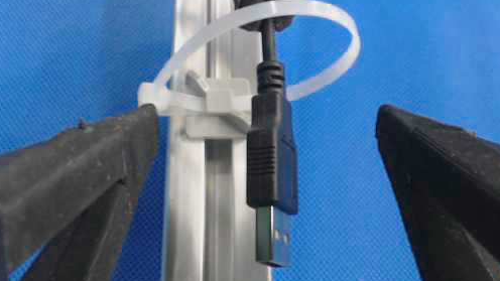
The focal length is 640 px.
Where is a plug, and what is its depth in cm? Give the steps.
Location: (272, 175)
Edges: (272, 60), (272, 266)
Span in pixels = 266 - 60 = 206 px
True span: about 5.0 cm
Distance from the camera = focal length * true span / span in pixels = 640 * 5.0 / 206 = 15.5 cm
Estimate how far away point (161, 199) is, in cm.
20.6
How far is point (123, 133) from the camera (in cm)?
12.9
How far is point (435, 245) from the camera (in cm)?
12.2
